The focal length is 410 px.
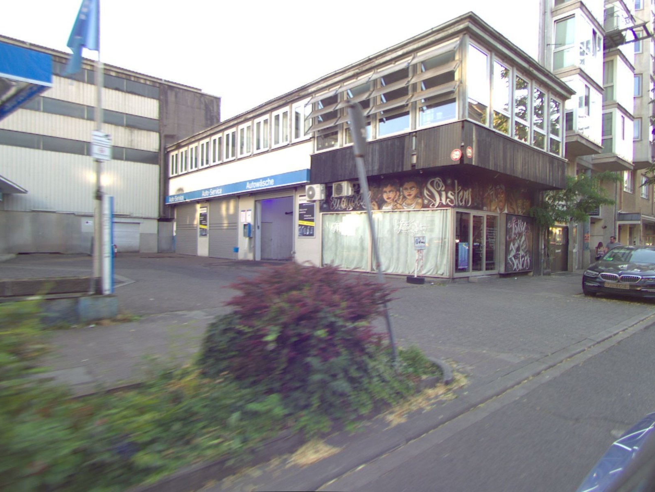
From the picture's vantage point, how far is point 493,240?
15221mm

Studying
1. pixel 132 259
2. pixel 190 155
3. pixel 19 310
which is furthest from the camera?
pixel 190 155

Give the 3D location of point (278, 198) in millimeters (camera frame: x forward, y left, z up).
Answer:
(21721, 2653, 2444)

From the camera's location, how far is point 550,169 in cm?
1546

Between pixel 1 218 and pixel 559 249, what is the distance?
93.5 feet

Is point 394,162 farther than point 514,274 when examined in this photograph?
No

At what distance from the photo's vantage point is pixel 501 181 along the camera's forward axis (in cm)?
1550

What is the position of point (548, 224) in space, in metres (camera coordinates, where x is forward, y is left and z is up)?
(17.62, -9.18, 0.87)

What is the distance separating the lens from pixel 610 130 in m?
22.9

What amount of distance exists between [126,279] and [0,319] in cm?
516

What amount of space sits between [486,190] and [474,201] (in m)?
0.87

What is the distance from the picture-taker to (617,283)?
36.8 ft

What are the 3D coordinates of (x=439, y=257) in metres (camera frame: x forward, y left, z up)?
(13.74, -3.69, -0.37)

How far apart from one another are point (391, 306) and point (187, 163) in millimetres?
19821

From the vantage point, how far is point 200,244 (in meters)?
24.4

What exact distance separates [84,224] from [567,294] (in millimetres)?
24235

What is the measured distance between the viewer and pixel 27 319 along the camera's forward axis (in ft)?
17.6

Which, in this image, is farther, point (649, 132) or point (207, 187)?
point (649, 132)

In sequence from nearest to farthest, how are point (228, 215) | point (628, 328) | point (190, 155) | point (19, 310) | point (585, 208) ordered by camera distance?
point (19, 310) < point (628, 328) < point (585, 208) < point (228, 215) < point (190, 155)

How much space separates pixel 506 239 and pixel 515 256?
3.03 ft

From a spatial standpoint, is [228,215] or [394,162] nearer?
[394,162]

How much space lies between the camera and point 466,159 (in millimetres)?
11511

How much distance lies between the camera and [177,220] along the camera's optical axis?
26860 millimetres
